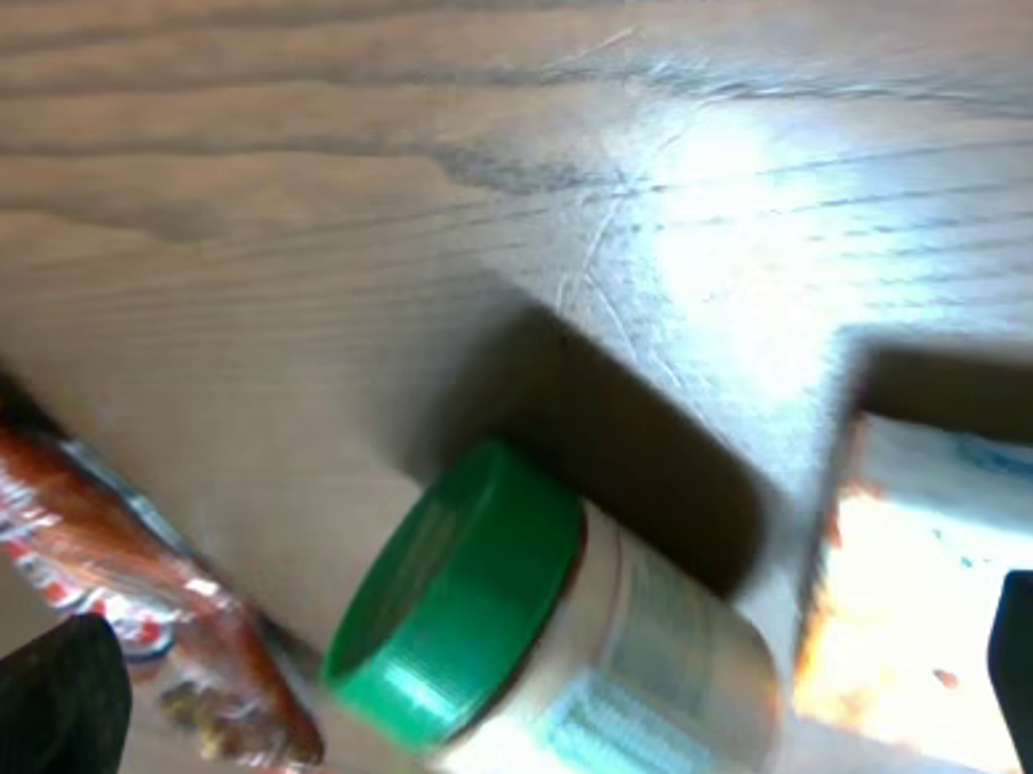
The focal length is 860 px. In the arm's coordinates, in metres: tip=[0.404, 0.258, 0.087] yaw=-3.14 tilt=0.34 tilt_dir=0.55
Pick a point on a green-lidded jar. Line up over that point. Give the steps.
Green-lidded jar: at (536, 656)
Where the gripper would land: (675, 265)
Offset right in the image: about -0.011 m
Offset up in the image: about -0.058 m
Image right, in the arm's axes = (cos(yaw), sin(yaw)) = (cos(-3.14), sin(-3.14)) = (-1.000, -0.002)
Image up, in the arm's axes = (-sin(yaw), cos(yaw)) = (0.002, -1.000)
Move = offset right * image right + offset up * image up = -0.011 * (-1.000, -0.002) + (-0.058) * (0.002, -1.000) = (0.011, 0.058) m
Goal = tip + move = (0.404, 0.258) + (0.011, 0.058) = (0.415, 0.316) m
Distance to move = sqrt(0.011^2 + 0.058^2) = 0.059 m
Lined up before the move (within 0.02 m)? 0.059 >= 0.02, so no
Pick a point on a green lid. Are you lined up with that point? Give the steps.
Green lid: at (443, 621)
Where the gripper would land: (675, 265)
Offset right in the image: about -0.029 m
Offset up in the image: about -0.051 m
Image right, in the arm's axes = (cos(yaw), sin(yaw)) = (cos(-3.14), sin(-3.14)) = (-1.000, -0.002)
Image up, in the arm's axes = (-sin(yaw), cos(yaw)) = (0.002, -1.000)
Move = offset right * image right + offset up * image up = -0.029 * (-1.000, -0.002) + (-0.051) * (0.002, -1.000) = (0.029, 0.051) m
Goal = tip + move = (0.404, 0.258) + (0.029, 0.051) = (0.433, 0.309) m
Distance to move = sqrt(0.029^2 + 0.051^2) = 0.059 m
Lined up (within 0.02 m)? 0.059 >= 0.02, so no
